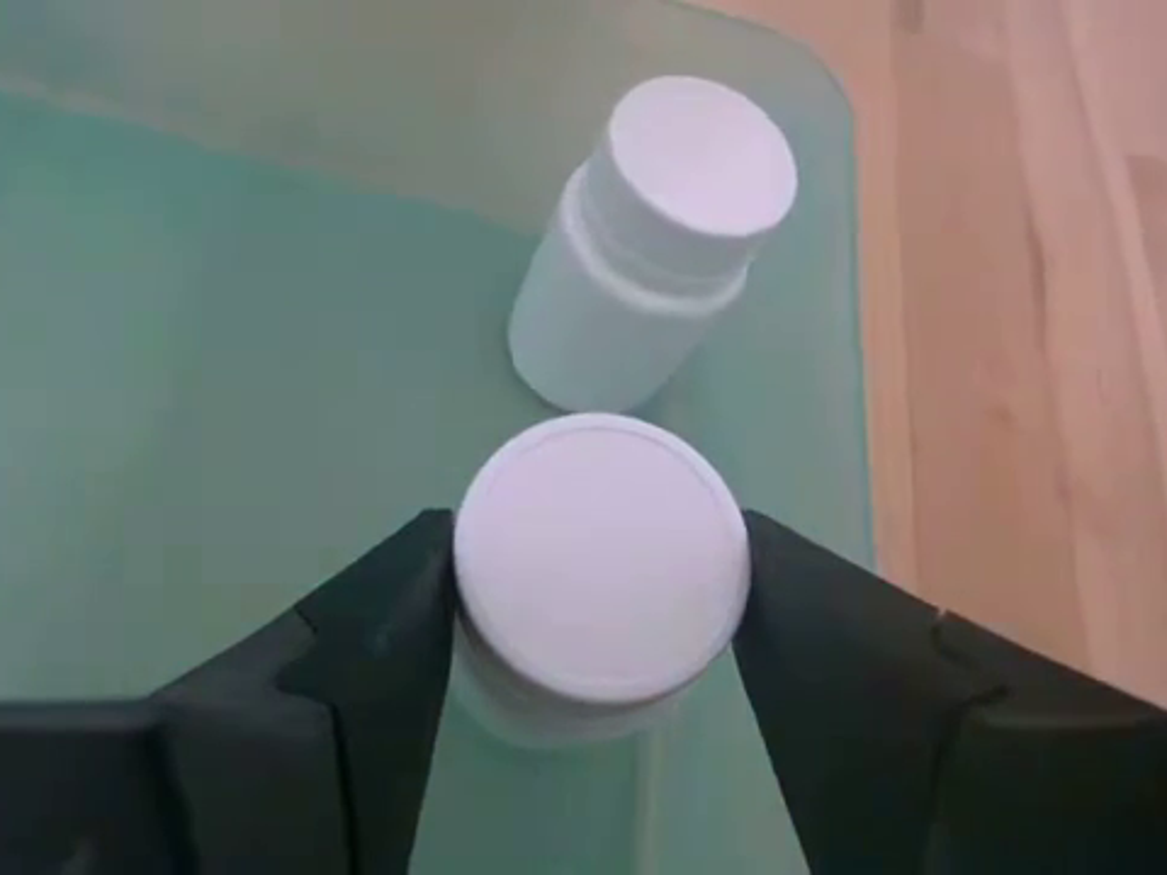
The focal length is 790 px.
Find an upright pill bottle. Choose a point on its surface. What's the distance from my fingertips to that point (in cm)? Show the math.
Where the fingertips would meet: at (589, 578), depth: about 10.9 cm
Upright pill bottle: at (601, 572), depth: about 9.5 cm
Ahead = object depth - fingertip depth = 9.5 - 10.9 = -1.4 cm
Right of the fingertips: about 0.0 cm
Down from the fingertips: about -0.3 cm
Straight-line distance = sqrt(ahead^2 + right^2 + down^2) = sqrt((-1.4)^2 + 0.0^2 + (-0.3)^2) = 1.4 cm
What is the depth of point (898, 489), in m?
0.205
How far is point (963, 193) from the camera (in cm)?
25.5
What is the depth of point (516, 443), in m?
0.102
